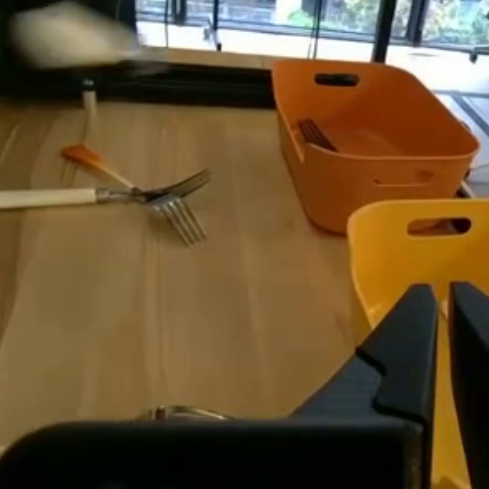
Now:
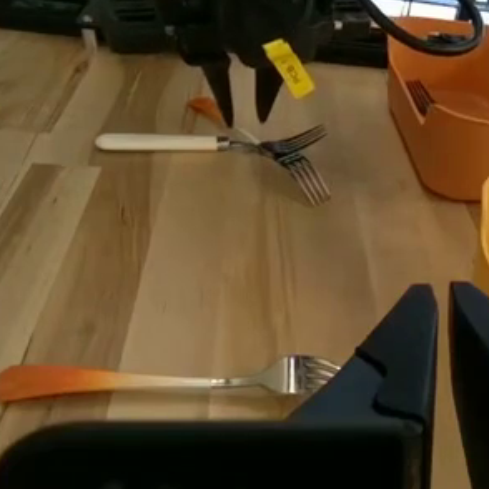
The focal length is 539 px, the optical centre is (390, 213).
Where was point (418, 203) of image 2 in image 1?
[306, 241]
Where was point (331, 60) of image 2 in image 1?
[225, 104]
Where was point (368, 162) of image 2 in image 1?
[256, 203]
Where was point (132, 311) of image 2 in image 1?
out of view
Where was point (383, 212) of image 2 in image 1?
[268, 252]
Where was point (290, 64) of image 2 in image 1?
moved
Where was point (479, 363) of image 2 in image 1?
on the gripper
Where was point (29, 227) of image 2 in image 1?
out of view
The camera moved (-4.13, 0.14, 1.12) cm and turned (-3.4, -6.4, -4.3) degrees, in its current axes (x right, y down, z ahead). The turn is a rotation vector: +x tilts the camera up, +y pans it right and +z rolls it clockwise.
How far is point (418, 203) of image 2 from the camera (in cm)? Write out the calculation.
In image 1: (306, 241)
Lens distortion: small
Corrected for the turn = (306, 241) rotated by (3.4, 6.4, 4.3) degrees = (366, 205)
Parallax in x = 366 - 418 = -52 px
Pixels from centre = 366 - 390 = -24 px
Depth = (focal length · move right - pixels from centre · move ahead) / parallax = (539 · (-4.13) - (-24) · 1.12) / (-52) = (-2226.07 - (-26.88)) / (-52) = -2199.19 / (-52) = 42.3 cm
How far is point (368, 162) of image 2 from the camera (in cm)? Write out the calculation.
In image 1: (256, 203)
Lens distortion: small
Corrected for the turn = (256, 203) rotated by (3.4, 6.4, 4.3) degrees = (320, 164)
Parallax in x = 320 - 368 = -48 px
Pixels from centre = 320 - 390 = -70 px
Depth = (focal length · move right - pixels from centre · move ahead) / parallax = (539 · (-4.13) - (-70) · 1.12) / (-48) = (-2226.07 - (-78.4)) / (-48) = -2147.67 / (-48) = 44.7 cm
